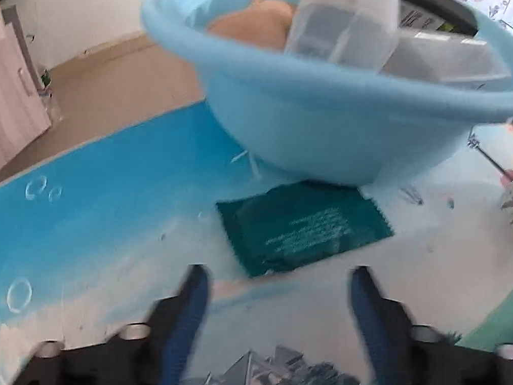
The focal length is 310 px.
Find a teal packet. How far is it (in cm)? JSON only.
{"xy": [280, 230], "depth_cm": 15.6}
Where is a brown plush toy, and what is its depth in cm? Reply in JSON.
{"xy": [263, 24], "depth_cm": 13.3}
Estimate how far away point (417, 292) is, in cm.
14.0
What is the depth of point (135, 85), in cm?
115.0
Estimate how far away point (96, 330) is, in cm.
11.9
